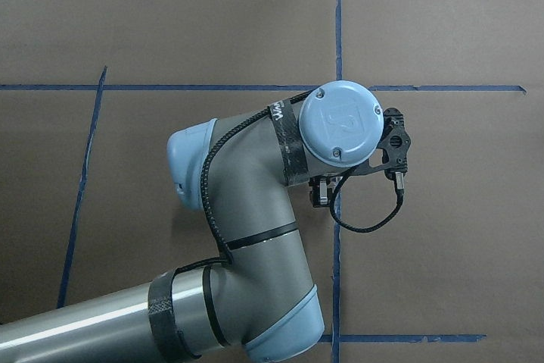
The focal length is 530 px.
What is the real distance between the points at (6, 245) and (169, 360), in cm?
49.6
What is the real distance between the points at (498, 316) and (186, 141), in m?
0.53
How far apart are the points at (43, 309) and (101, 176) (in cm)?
20.7
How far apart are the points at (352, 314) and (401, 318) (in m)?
0.07
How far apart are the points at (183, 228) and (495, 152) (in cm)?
50.9
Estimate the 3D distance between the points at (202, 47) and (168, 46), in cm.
5.9
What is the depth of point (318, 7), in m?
0.95
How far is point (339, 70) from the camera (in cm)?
91.1
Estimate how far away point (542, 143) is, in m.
0.86
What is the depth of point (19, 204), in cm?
82.0
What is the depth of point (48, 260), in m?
0.79
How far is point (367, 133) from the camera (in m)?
0.44
